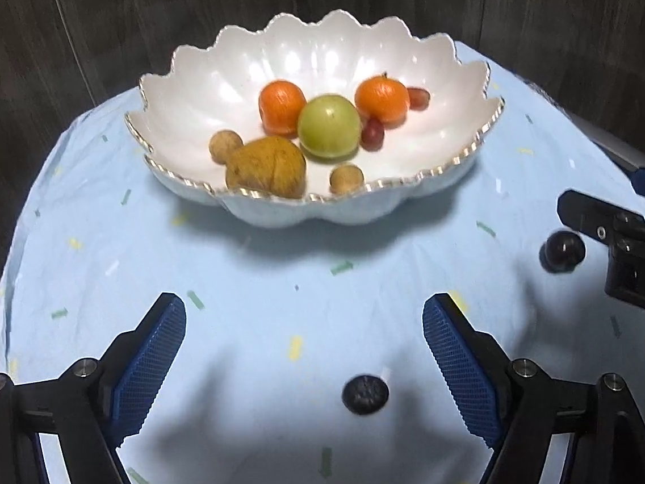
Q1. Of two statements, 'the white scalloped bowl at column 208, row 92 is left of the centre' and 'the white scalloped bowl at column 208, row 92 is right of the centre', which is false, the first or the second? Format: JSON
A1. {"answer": "the second"}

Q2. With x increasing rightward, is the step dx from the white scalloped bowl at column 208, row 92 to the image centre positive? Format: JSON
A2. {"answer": "yes"}

